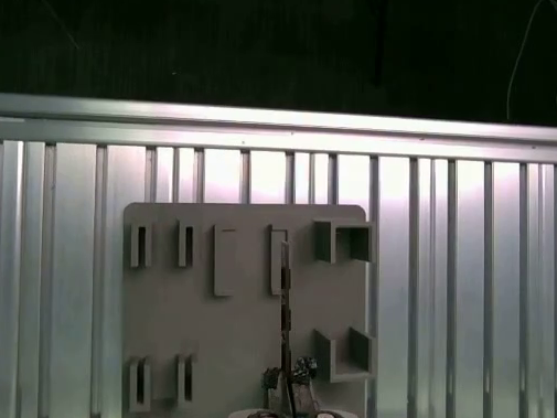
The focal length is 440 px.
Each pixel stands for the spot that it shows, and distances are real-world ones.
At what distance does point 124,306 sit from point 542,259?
396mm

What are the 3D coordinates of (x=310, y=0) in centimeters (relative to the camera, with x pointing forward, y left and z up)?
(123.2, -9.0, 59.2)

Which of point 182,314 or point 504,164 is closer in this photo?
point 182,314

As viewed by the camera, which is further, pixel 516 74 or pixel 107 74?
pixel 516 74

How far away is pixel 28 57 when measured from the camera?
1063mm

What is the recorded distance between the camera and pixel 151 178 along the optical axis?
0.360 meters

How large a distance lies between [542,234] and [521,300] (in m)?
0.069

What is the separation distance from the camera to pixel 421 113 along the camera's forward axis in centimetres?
128.8

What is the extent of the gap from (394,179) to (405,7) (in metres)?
1.079

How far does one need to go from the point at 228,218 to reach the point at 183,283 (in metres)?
0.065

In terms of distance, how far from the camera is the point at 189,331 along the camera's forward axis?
357 mm

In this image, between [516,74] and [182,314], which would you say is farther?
[516,74]

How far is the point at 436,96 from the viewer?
1299 millimetres

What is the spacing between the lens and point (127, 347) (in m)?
0.347

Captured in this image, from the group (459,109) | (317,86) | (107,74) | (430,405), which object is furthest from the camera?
(459,109)

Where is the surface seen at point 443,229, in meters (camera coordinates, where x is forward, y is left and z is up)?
(0.416, -0.155, -0.020)

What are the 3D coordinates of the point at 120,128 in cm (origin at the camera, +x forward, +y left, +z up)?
(35.3, 13.0, 6.6)

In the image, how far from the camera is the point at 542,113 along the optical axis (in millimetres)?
1377

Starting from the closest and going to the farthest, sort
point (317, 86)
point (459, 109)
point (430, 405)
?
point (430, 405)
point (317, 86)
point (459, 109)

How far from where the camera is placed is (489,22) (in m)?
1.345

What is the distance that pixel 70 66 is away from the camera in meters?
1.083

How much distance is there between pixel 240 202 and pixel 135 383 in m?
0.164
